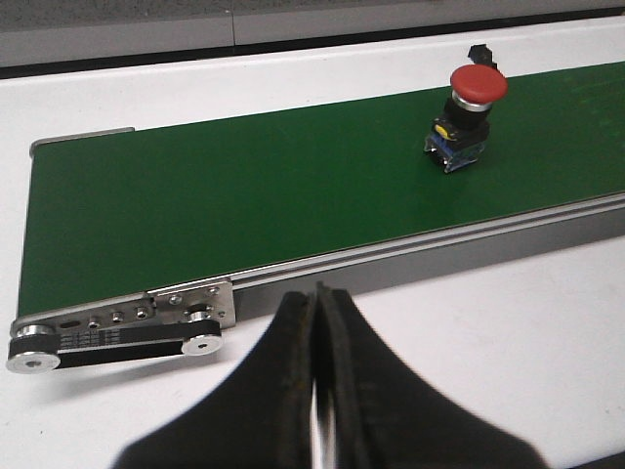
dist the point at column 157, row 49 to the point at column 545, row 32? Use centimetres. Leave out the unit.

49.0

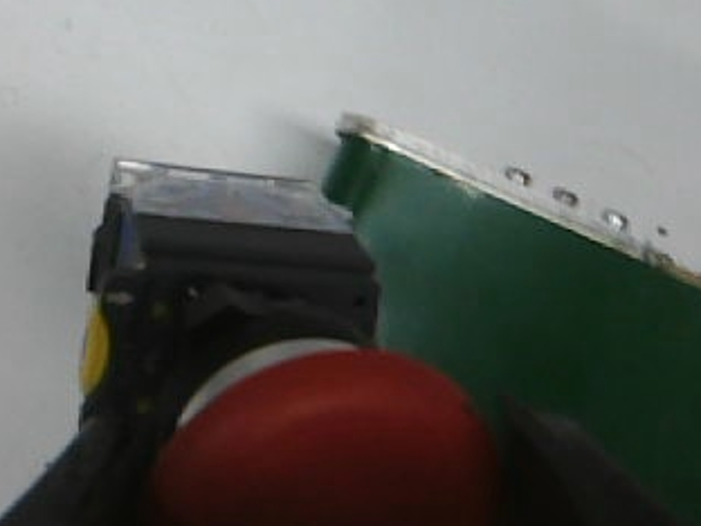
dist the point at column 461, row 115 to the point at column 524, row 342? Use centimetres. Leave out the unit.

9.3

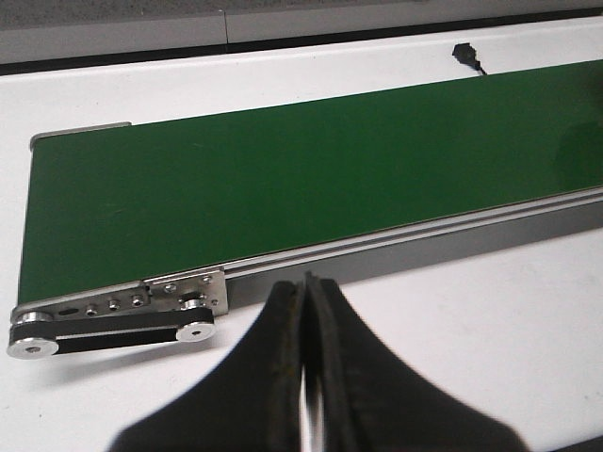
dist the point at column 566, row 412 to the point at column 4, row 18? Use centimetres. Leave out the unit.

62.6

